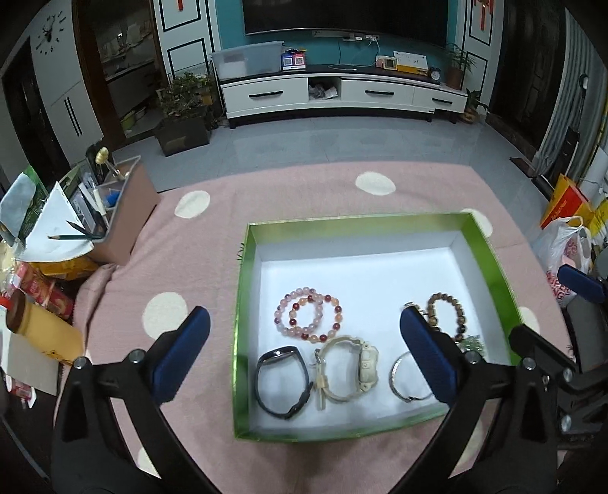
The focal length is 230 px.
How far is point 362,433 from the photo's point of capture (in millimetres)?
119

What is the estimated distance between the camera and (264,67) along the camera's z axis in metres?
1.264

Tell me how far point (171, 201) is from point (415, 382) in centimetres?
47.6

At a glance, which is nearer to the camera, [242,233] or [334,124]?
[242,233]

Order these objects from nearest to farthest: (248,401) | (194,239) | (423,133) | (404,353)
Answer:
(248,401) → (404,353) → (194,239) → (423,133)

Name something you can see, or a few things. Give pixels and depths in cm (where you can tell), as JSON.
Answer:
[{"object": "silver bangle", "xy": [403, 380]}, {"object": "green box", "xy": [243, 304], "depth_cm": 20.0}, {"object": "black band", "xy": [281, 380]}, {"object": "brown bead bracelet", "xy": [445, 315]}, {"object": "cream watch", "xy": [350, 369], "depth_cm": 21.1}, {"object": "pink dotted cloth", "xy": [125, 289], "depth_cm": 27.5}]

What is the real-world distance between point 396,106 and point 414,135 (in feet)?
1.031

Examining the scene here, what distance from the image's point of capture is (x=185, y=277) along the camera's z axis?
0.948 ft

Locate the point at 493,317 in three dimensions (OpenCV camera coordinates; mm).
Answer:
(221, 89, 194)

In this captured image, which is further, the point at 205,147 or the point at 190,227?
the point at 205,147

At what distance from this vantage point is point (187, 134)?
53.40 inches

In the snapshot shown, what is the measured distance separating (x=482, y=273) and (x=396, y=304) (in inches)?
4.70

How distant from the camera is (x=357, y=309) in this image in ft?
0.832

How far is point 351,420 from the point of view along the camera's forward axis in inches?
6.90

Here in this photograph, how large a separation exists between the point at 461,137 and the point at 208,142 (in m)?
2.026

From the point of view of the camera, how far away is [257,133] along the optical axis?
149.4 centimetres

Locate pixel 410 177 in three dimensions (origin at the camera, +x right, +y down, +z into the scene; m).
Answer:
(0.205, -0.122, 0.404)

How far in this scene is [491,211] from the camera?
346 millimetres
